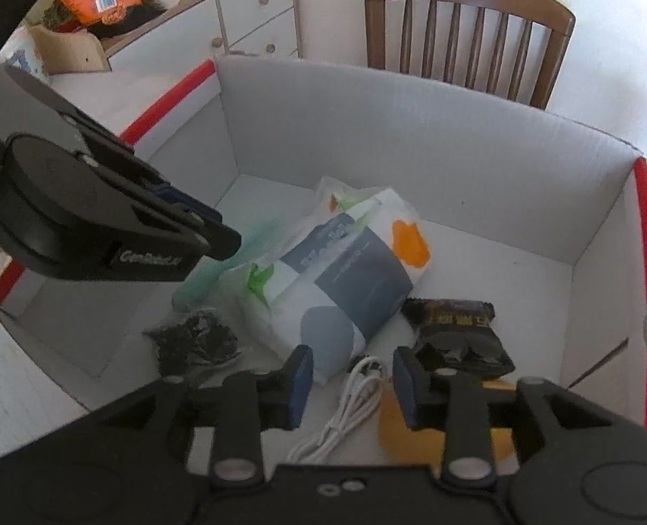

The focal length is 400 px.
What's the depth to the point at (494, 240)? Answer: 26.6cm
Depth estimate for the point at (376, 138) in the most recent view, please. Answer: 24.2cm
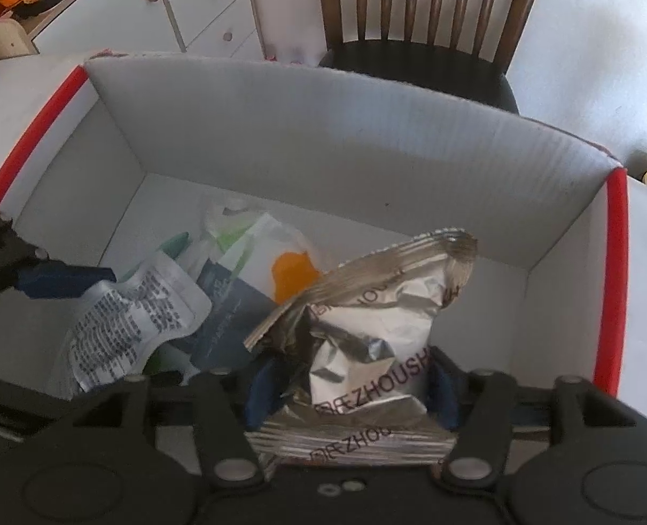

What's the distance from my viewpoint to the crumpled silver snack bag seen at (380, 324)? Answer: 12.0cm
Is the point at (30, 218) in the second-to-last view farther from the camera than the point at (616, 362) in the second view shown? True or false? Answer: False
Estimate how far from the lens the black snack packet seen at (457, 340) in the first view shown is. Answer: 18.0cm
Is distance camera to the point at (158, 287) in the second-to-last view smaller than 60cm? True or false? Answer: True
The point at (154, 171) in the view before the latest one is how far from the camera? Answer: 18.2cm
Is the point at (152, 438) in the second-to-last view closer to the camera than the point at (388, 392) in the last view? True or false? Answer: True
